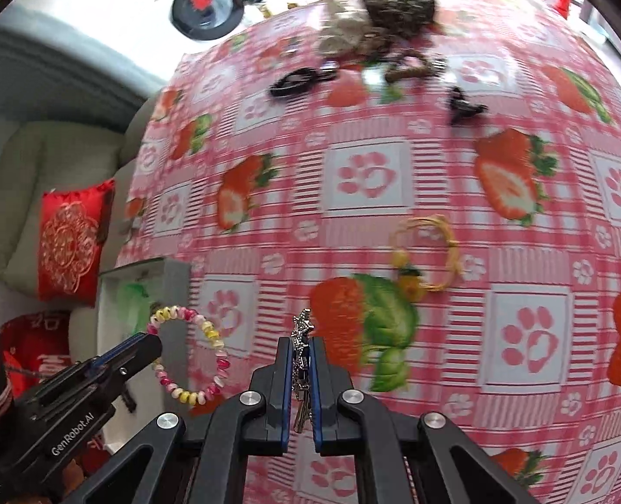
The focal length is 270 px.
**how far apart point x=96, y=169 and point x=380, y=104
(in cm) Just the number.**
103.7

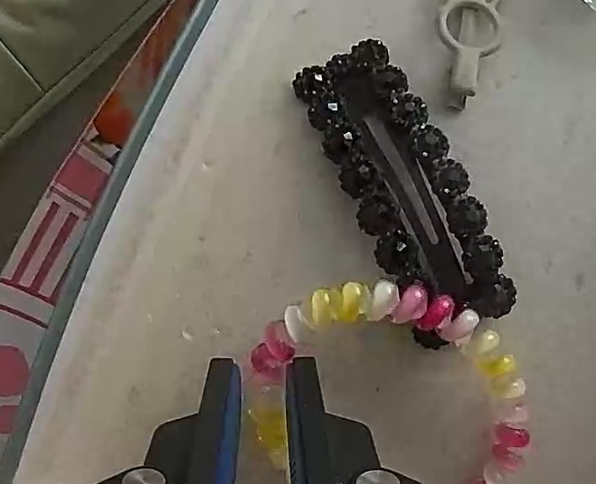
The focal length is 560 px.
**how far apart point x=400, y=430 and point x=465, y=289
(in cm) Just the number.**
3.9

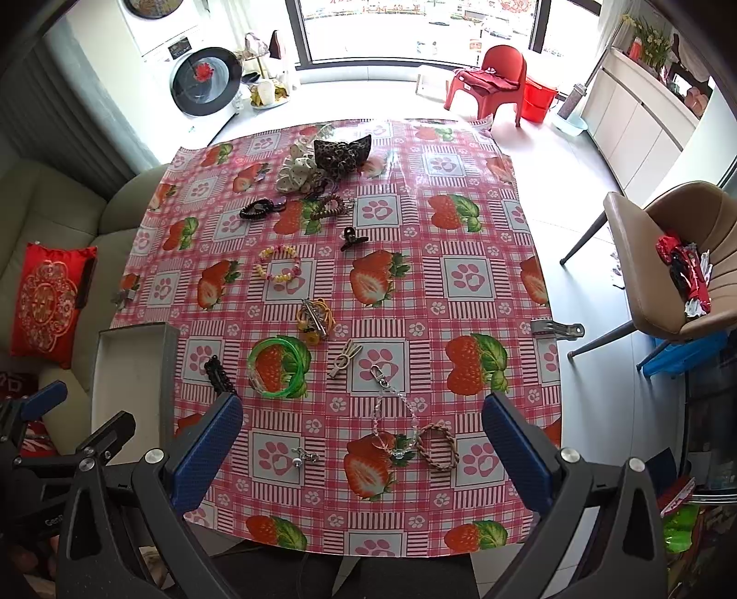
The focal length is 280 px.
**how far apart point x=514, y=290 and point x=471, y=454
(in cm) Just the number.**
23.0

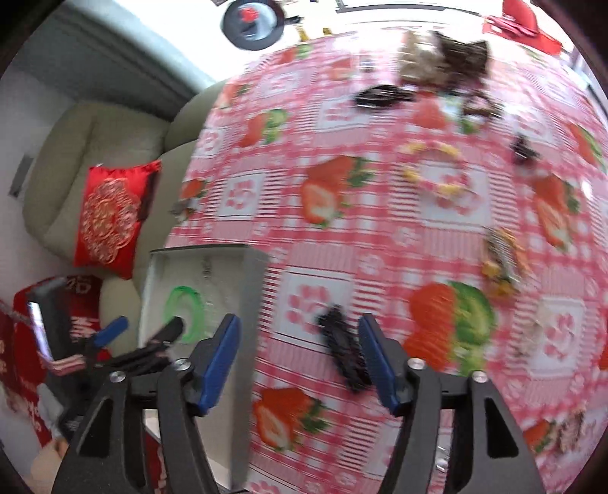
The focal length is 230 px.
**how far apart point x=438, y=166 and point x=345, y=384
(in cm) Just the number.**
22.0

